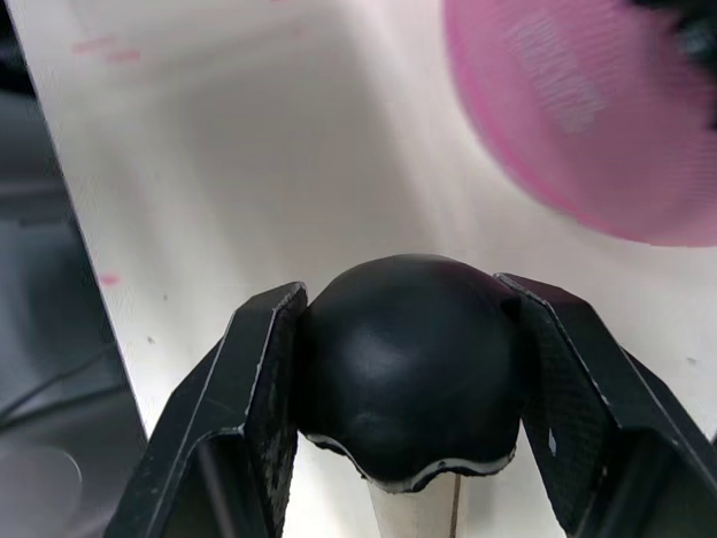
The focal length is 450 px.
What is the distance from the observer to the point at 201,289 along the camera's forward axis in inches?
9.11

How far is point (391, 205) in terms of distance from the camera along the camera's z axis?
9.38 inches

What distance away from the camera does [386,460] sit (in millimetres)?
66

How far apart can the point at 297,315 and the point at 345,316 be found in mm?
13

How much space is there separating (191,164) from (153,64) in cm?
5.9

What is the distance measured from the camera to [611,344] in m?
0.07

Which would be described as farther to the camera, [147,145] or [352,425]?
[147,145]

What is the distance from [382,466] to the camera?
6.6 cm

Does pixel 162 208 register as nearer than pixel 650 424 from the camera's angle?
No

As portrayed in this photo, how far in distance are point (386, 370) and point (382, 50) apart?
8.71 inches

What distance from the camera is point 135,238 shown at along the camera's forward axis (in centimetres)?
23.2

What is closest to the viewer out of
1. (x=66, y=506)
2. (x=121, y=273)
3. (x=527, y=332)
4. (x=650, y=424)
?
(x=650, y=424)

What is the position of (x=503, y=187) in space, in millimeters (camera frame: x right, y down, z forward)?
(78, -44, 241)

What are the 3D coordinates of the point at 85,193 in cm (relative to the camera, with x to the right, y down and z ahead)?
(-14.3, -3.9, 23.3)

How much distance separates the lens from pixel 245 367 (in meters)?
0.07

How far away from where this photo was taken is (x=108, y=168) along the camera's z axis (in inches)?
9.20

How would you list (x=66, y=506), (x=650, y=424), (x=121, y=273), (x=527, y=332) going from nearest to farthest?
(x=650, y=424)
(x=527, y=332)
(x=121, y=273)
(x=66, y=506)

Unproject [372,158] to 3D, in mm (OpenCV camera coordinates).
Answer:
(8, -59, 240)

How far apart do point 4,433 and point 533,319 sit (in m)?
0.34

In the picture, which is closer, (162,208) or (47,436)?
(162,208)

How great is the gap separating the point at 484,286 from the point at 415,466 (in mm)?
34

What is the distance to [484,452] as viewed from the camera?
0.07 metres

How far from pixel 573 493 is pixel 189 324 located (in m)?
0.20
